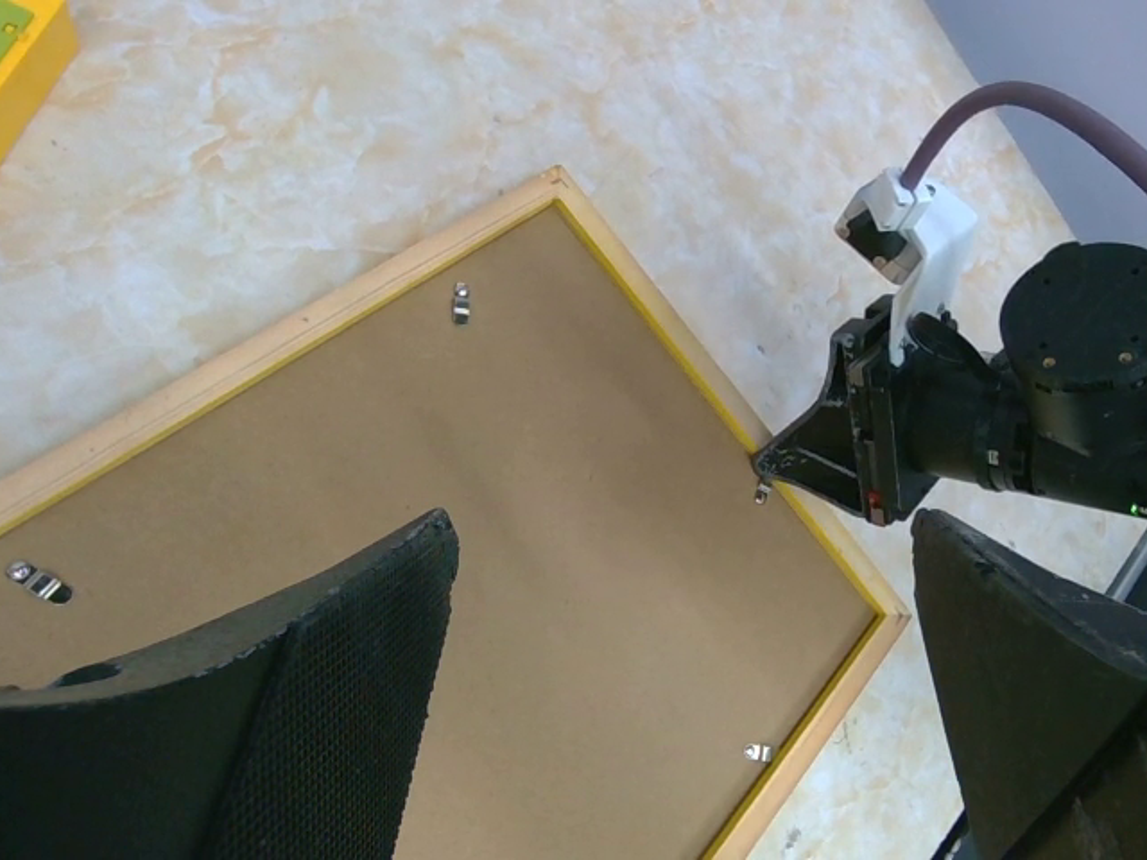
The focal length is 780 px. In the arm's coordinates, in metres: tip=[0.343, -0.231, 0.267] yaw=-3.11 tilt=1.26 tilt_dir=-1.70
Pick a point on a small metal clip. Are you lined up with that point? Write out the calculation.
Small metal clip: at (42, 583)
Going straight down, the gripper lands at: (450, 636)
Gap right in the image ≈ -0.155 m
Gap up in the image ≈ 0.013 m
Image right, in the arm's axes = (cos(yaw), sin(yaw)) = (cos(-3.11), sin(-3.11)) = (-1.000, -0.032)
Image up, in the arm's axes = (-sin(yaw), cos(yaw)) = (0.032, -1.000)
Move = gap right × image right + gap up × image up = -0.155 × (-1.000, -0.032) + 0.013 × (0.032, -1.000) = (0.155, -0.008) m
Goal = tip + move = (0.343, -0.231) + (0.155, -0.008) = (0.498, -0.239) m
Length of the move = √(0.155² + (-0.008)²) = 0.155 m
Lined up (within 0.02 m)? 0.155 ≥ 0.02, so no
